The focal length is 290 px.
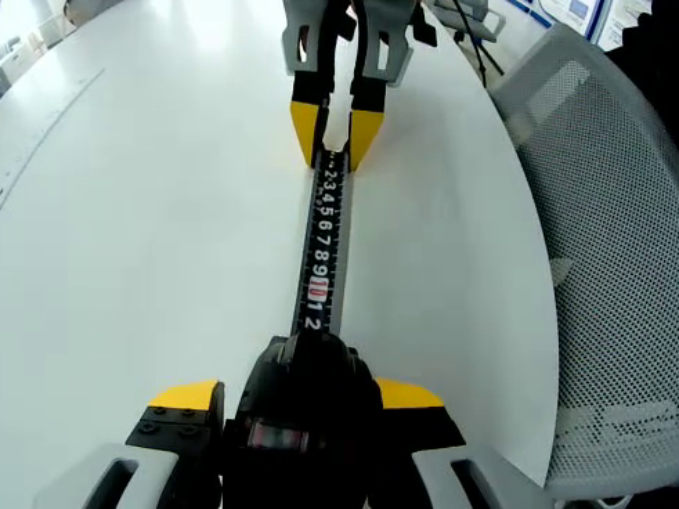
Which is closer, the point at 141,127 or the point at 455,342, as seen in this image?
the point at 455,342

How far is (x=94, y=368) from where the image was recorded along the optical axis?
0.13m

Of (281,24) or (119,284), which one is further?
(281,24)

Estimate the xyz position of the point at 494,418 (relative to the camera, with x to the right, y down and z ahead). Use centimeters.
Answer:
(10.4, 10.5, 14.9)

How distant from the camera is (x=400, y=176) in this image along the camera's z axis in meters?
0.22

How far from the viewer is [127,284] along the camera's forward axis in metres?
0.16

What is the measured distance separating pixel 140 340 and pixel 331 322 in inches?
4.78

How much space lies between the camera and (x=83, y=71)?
309mm

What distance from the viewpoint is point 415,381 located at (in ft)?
0.52

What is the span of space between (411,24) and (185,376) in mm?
275

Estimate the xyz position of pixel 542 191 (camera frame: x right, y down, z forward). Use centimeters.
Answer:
(23.0, -6.8, 26.6)

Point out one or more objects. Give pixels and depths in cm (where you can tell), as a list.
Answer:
- black tape measure case (291,446)
- grey mesh chair (622,271)
- blade (322,223): 18.9 cm

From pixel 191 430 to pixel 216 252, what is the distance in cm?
13.3

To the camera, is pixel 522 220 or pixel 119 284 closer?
pixel 119 284

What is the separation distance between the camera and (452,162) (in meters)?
0.24

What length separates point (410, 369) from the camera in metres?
0.16

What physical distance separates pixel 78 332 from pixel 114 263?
0.06 meters

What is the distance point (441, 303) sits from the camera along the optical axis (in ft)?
0.59
